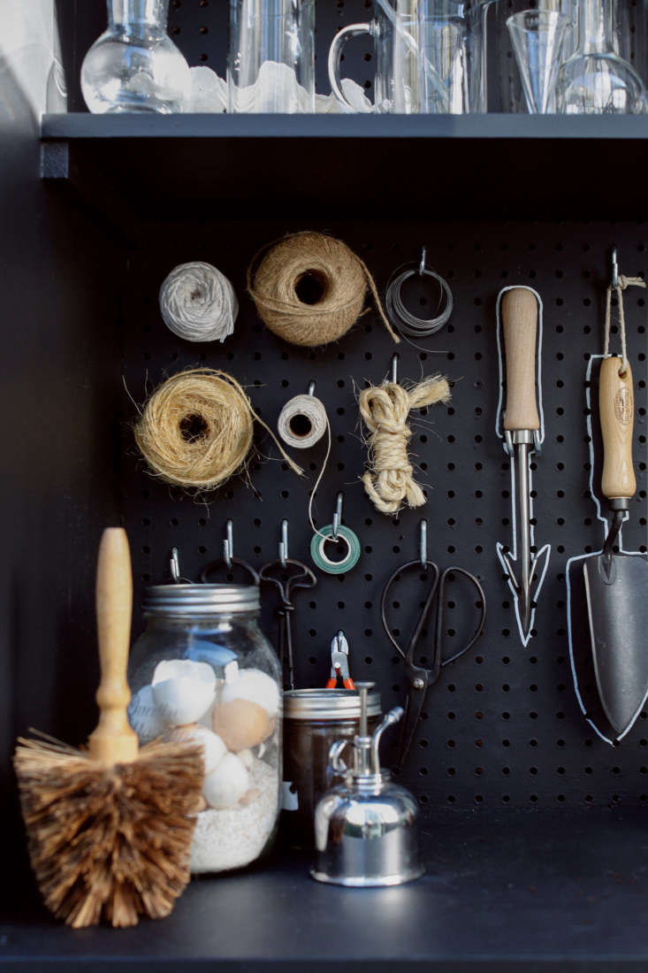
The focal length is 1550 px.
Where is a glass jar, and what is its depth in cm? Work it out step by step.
Location: (216, 710)
Opposite edges: (186, 584), (247, 864)
Size in the image = sqrt((247 - 186)^2 + (864 - 584)^2) = 287 px
Physical size ≈ 21.3 cm
Depth = focal length * physical size / size in the image = 1550 * 21.3 / 287 = 115.0 cm
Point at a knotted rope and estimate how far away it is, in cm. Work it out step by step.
Location: (395, 440)
Opposite edges: (384, 513), (403, 386)
Size in the image = sqrt((403 - 384)^2 + (513 - 386)^2) = 128 px
Physical size ≈ 10.9 cm
Depth = focal length * physical size / size in the image = 1550 * 10.9 / 128 = 132.0 cm
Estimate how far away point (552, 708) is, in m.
1.345
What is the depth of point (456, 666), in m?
1.348
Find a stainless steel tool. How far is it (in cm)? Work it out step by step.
Location: (522, 450)
Opposite edges: (520, 287), (525, 643)
Size in the image = sqrt((525 - 520)^2 + (643 - 287)^2) = 356 px
Physical size ≈ 30.7 cm
Depth = focal length * physical size / size in the image = 1550 * 30.7 / 356 = 133.7 cm
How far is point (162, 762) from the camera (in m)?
1.061
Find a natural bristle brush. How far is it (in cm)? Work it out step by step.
Location: (110, 791)
Opposite edges: (110, 920), (116, 528)
Size in the image = sqrt((116 - 110)^2 + (920 - 528)^2) = 392 px
Physical size ≈ 26.3 cm
Depth = focal length * physical size / size in the image = 1550 * 26.3 / 392 = 104.0 cm
